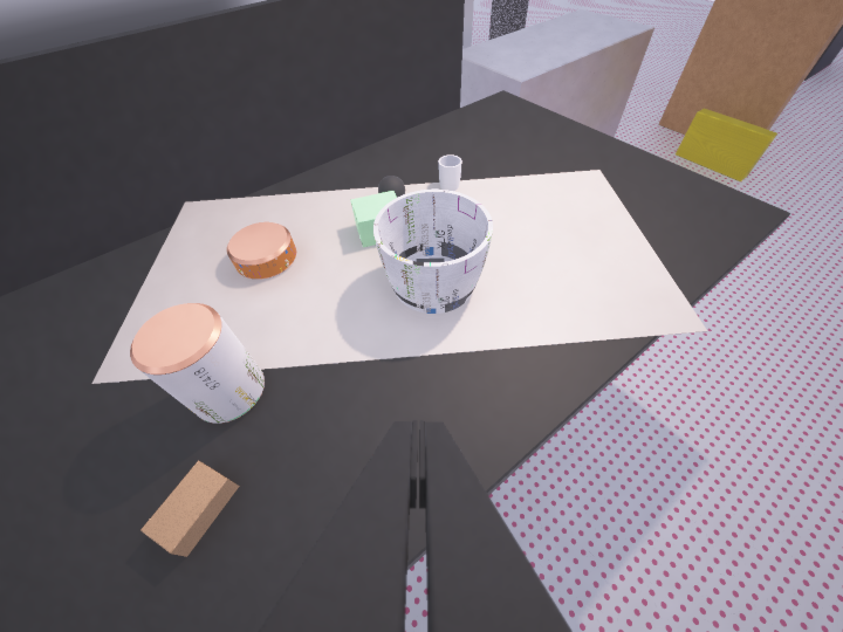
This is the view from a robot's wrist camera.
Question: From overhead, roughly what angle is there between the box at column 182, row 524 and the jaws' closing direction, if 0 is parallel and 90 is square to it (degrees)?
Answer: 63

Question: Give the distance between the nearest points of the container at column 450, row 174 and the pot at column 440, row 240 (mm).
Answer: 136

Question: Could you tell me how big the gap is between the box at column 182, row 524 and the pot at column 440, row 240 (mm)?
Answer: 248

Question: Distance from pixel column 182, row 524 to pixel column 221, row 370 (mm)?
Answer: 126

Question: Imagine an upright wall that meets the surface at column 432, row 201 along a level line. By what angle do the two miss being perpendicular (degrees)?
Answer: 87

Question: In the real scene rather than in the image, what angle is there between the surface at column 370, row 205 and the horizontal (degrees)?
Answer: 0

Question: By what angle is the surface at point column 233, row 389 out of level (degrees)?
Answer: 90

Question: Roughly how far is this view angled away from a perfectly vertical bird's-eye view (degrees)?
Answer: 38

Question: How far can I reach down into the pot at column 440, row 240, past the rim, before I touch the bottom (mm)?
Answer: 92

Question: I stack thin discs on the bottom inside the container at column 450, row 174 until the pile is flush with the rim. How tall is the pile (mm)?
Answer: 36

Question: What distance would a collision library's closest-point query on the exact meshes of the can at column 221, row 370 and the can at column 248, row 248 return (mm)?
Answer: 126

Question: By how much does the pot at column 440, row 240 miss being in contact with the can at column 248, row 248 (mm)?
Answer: 137

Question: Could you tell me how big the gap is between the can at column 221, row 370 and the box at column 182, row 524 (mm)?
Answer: 43

